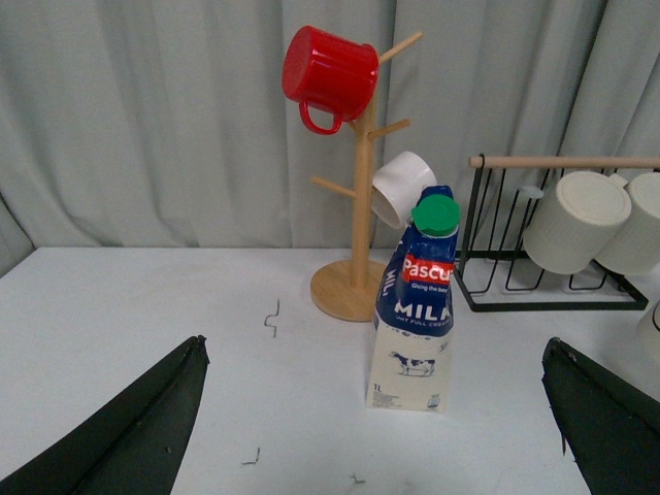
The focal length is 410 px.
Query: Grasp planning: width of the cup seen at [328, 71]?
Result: 90 millimetres
